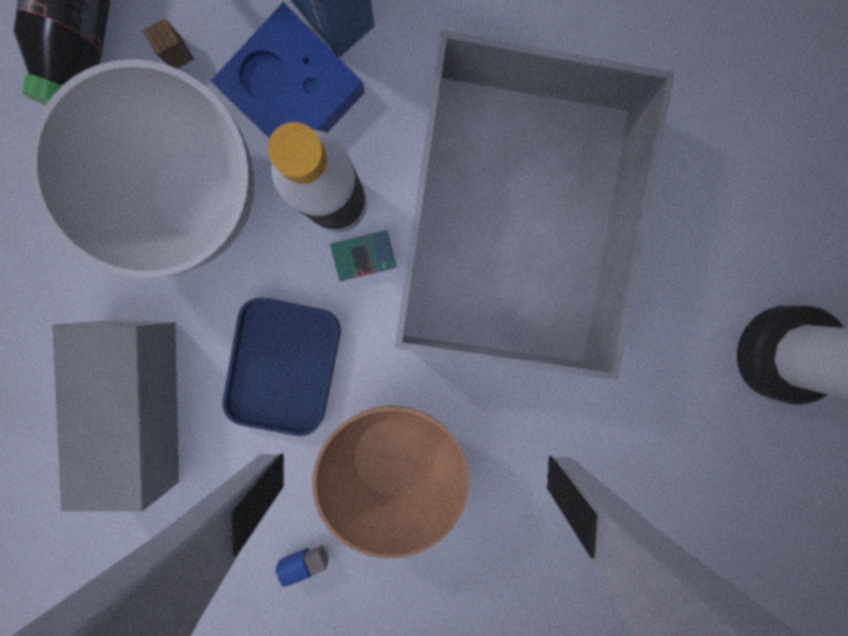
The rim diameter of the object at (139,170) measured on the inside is 5 inches.
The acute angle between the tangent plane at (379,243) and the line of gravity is 90°.
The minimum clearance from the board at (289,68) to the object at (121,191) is 1 inch.
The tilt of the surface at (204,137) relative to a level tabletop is 48°.
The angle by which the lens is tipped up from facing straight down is 4°.
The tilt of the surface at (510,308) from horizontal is 0°.
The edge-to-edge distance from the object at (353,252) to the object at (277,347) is 1 inch.
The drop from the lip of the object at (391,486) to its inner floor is 2 inches.
